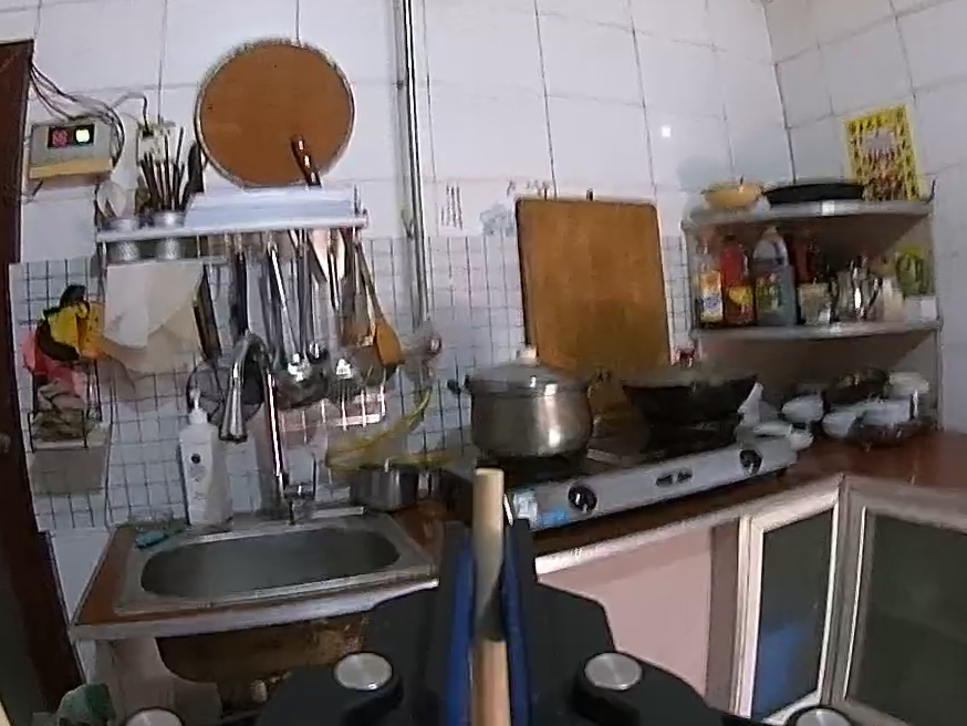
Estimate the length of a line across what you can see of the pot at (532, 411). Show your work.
Actual span ≈ 25.7 cm
Edge pixels: (471, 433), (592, 382)
Span in pixels = √((592 - 471)² + (433 - 382)²) = 131 px
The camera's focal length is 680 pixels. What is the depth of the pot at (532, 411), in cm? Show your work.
Distance = focal length · actual span / span in pixels = 680 · 25.7 / 131 = 133.4 cm
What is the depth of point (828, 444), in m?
1.678
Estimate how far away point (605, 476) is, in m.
1.229
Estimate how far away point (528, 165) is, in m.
1.717
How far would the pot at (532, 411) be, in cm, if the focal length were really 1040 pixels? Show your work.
Distance = focal length · actual span / span in pixels = 1040 · 25.7 / 131 = 204.0 cm
